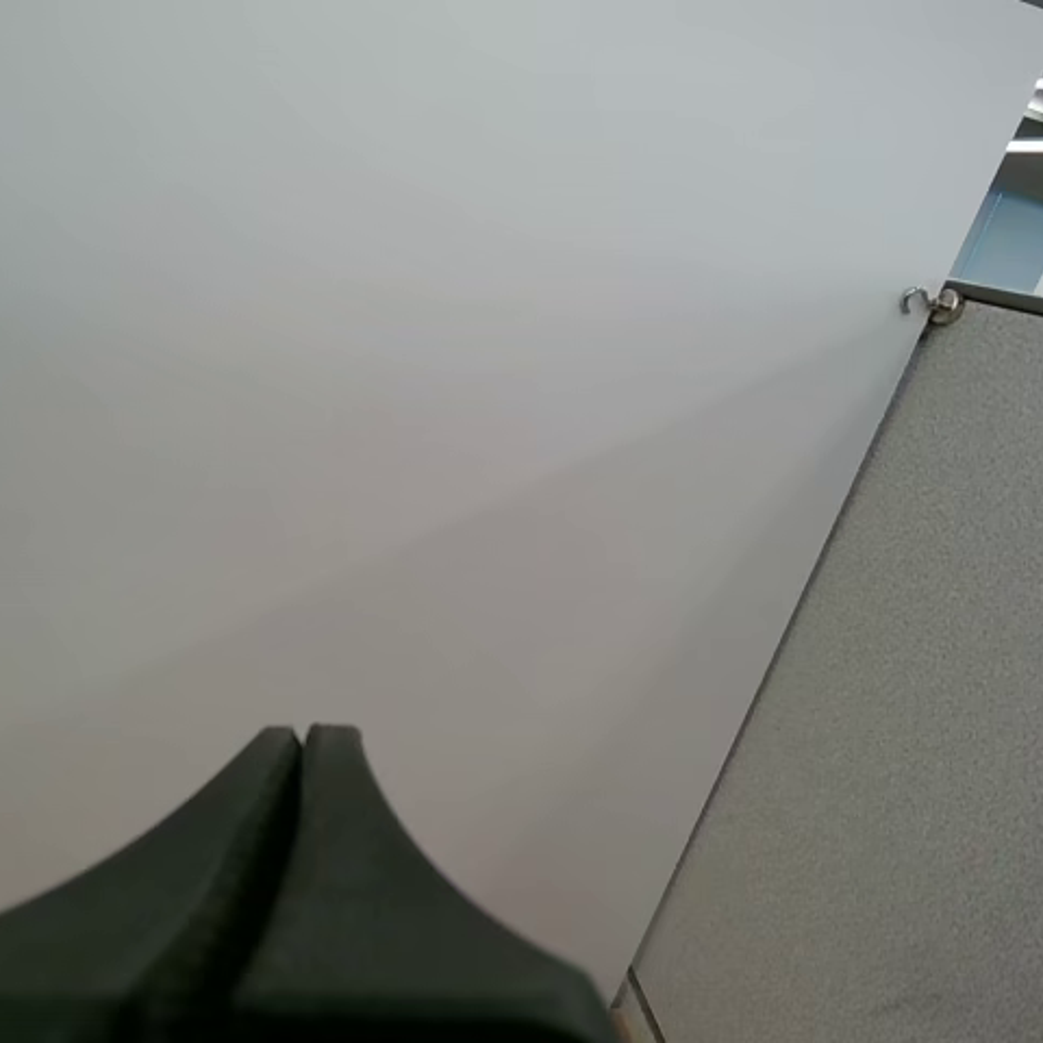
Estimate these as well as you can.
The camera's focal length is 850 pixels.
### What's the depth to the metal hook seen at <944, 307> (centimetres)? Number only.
49.6

